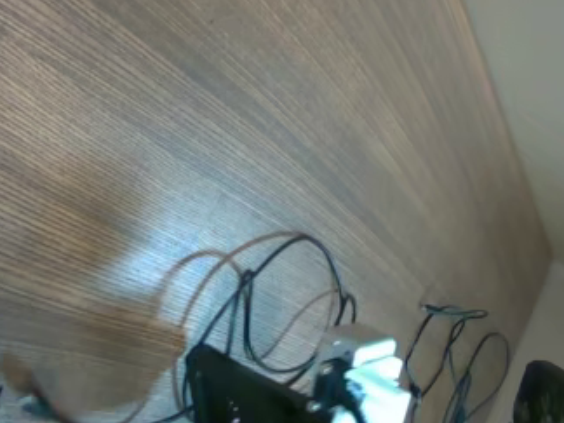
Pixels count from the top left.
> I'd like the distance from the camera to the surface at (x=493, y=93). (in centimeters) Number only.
64.9
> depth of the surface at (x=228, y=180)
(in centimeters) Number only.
35.4
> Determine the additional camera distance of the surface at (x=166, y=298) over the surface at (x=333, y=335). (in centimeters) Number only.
5.4
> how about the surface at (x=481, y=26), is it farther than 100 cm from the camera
No.
